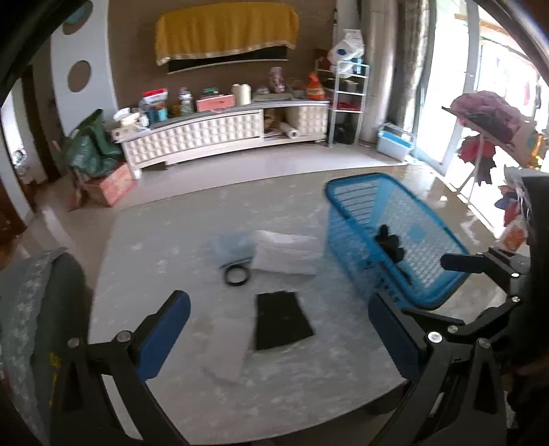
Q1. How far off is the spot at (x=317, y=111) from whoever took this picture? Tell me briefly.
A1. Relative to the camera, the spot at (x=317, y=111) sits at a depth of 1.560m.

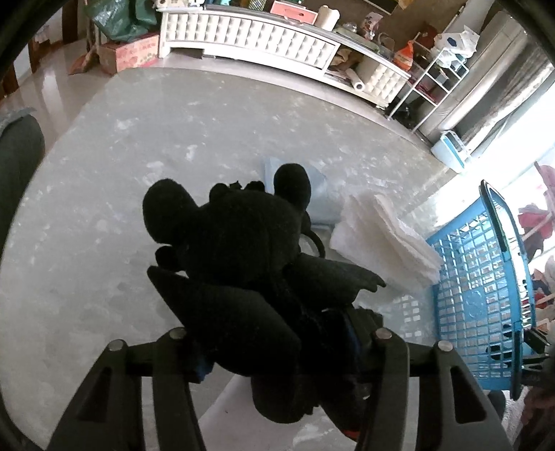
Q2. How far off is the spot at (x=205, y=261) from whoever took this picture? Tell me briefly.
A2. Relative to the camera, the spot at (x=205, y=261) sits at a depth of 0.082m.

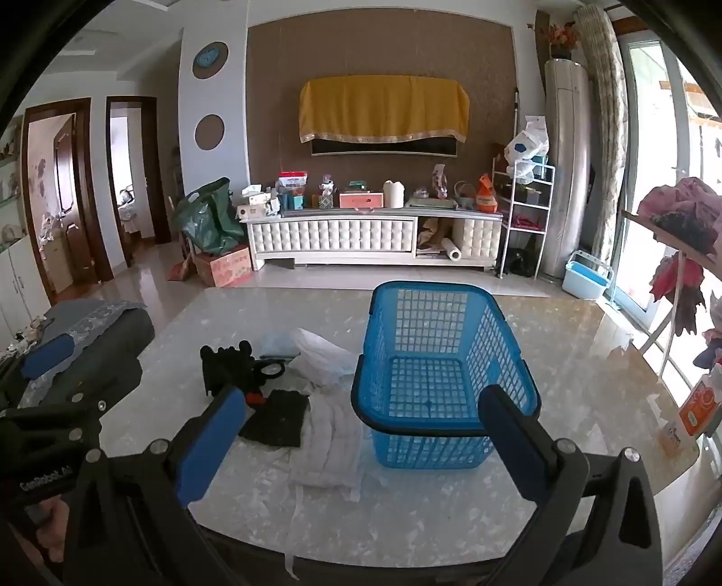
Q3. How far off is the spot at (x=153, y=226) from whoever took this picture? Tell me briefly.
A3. Relative to the camera, the spot at (x=153, y=226) sits at a depth of 2.628m.

